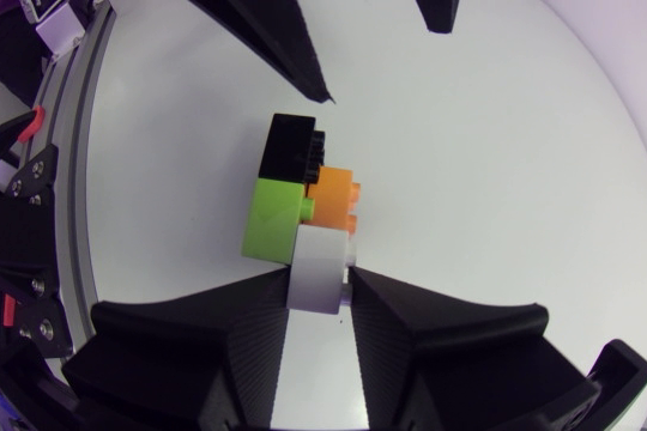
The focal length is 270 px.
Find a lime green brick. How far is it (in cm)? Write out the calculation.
Position in the image: (282, 207)
Endpoints: (272, 260), (286, 182)
Apparent size = √((286 - 272)² + (260 - 182)²) = 79 px
Actual size ≈ 3.3 cm
Distance = focal length × actual size / apparent size = 270 × 3.3 / 79 = 11.3 cm
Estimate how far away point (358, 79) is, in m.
0.20
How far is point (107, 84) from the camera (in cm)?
20.0
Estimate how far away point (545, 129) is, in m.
0.21
